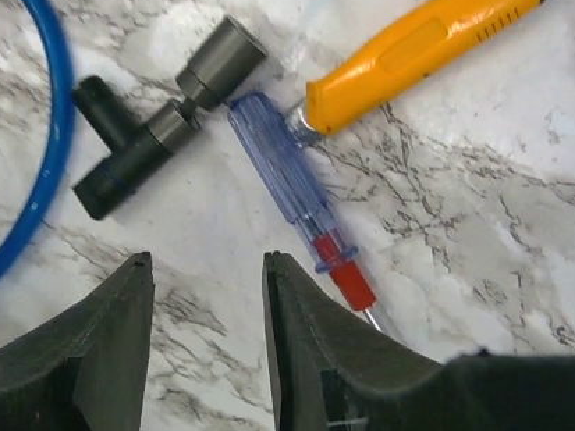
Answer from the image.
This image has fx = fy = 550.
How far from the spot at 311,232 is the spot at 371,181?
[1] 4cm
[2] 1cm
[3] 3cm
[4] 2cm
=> 1
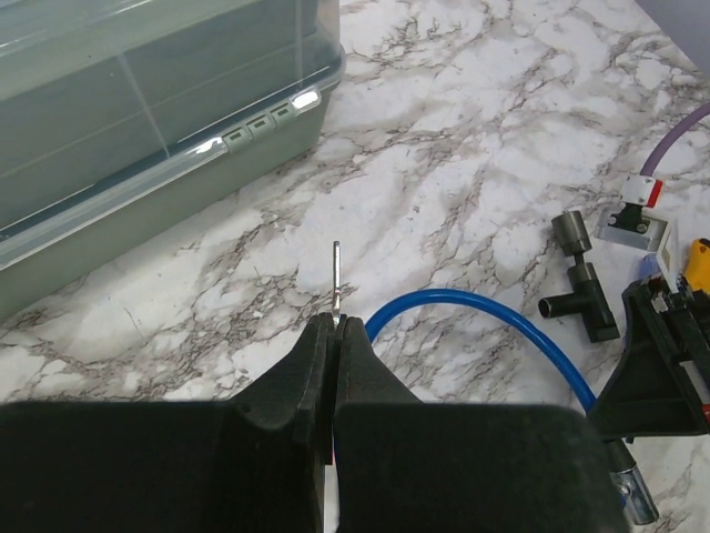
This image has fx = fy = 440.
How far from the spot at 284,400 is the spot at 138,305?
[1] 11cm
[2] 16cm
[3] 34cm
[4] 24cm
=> 3
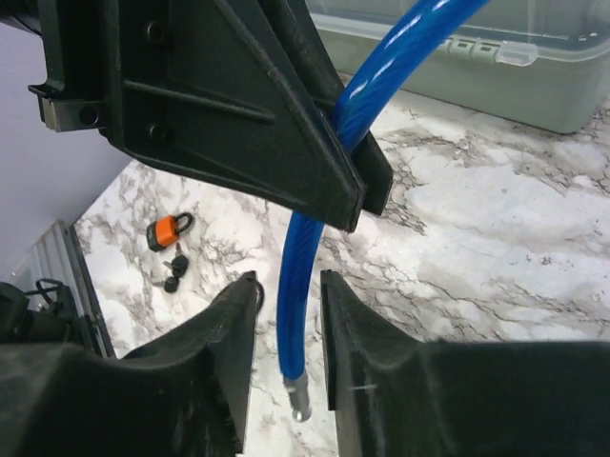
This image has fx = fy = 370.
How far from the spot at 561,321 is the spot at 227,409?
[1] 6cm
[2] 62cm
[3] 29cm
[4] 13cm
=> 3
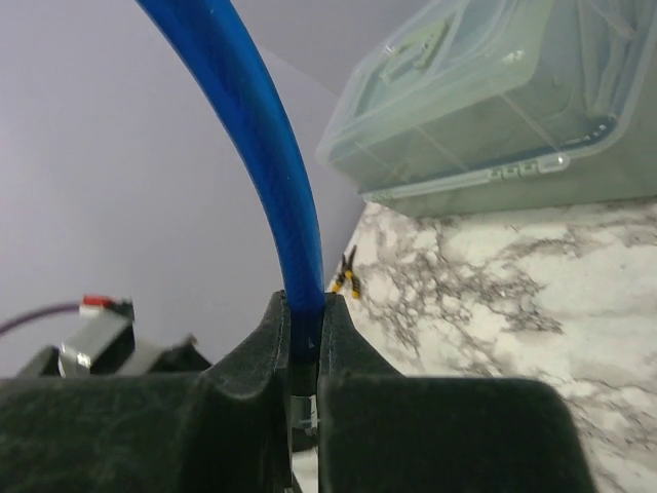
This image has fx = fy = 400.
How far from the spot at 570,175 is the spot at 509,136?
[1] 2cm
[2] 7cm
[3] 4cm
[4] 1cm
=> 2
